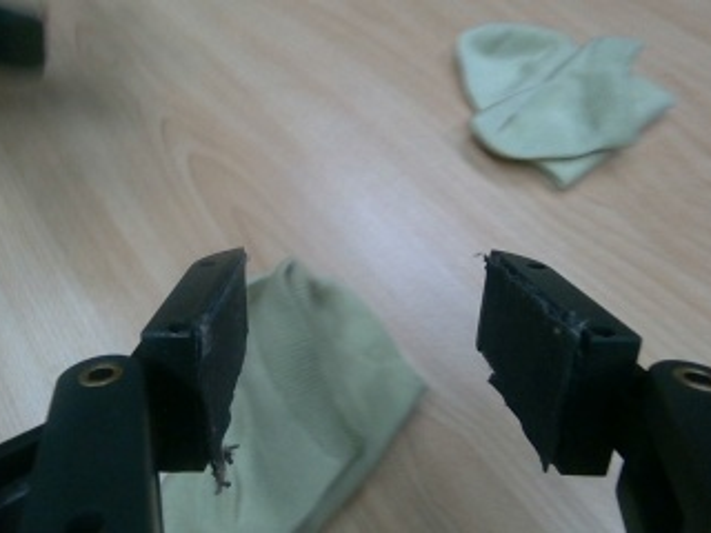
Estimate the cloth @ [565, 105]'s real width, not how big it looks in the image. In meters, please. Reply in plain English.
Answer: Approximately 0.090 m.
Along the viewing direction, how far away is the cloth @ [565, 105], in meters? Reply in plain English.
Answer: It's 0.226 m away.
